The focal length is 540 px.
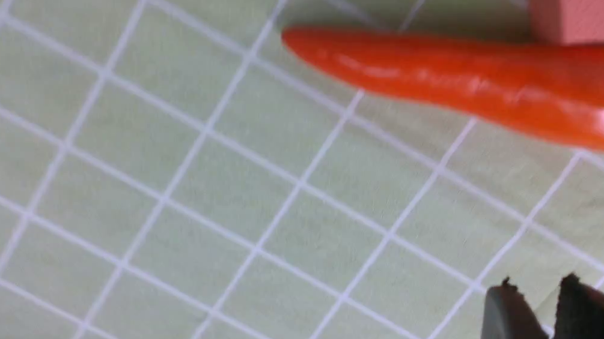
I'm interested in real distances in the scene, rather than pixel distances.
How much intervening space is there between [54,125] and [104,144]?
21 millimetres

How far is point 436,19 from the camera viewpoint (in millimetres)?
220

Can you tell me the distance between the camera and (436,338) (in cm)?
25.5

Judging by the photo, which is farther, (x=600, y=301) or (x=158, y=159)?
(x=158, y=159)

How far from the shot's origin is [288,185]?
239mm

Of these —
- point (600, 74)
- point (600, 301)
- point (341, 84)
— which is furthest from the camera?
point (341, 84)

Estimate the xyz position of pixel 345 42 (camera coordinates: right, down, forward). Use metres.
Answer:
(0.016, -0.047, 0.204)

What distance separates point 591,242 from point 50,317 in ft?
0.828

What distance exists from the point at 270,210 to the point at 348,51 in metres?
0.080

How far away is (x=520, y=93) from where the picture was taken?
0.634ft

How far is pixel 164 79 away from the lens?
23.1 cm

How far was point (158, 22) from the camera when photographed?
22.6cm

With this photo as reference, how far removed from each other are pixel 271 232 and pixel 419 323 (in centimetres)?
8.3

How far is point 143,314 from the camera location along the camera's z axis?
25.9 cm

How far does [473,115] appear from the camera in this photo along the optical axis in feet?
0.683

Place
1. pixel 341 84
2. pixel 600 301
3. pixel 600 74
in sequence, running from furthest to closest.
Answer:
1. pixel 341 84
2. pixel 600 74
3. pixel 600 301

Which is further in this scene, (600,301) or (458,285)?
(458,285)

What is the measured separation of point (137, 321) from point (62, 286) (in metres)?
0.037

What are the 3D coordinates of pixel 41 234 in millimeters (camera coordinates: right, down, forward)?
(-116, 30, 250)

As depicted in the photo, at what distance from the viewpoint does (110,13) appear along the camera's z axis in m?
0.226

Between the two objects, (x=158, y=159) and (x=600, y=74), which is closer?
(x=600, y=74)

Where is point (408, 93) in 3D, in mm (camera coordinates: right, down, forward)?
(41, -29, 207)

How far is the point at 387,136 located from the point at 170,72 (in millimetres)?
95
